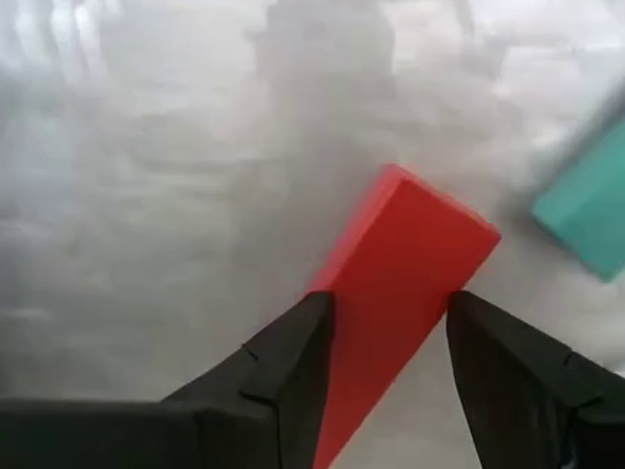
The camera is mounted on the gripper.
Operator: Does the spot at (120, 9) appear deeper in the image than the spot at (220, 442)? Reply YES or NO.
Robot: YES
Operator: Distance of the spot at (120, 9) relative to the spot at (220, 442) in cm? Reply in plain English.
Robot: It comes to 9 cm.
Operator: Is the spot at (178, 195) more than 7 cm from where the picture was taken? Reply YES or NO.
Robot: YES
Operator: Tell me the depth offset from the spot at (295, 402) to the spot at (514, 130). Give it in cm. Reply in plain English.
Robot: Estimated 3 cm.
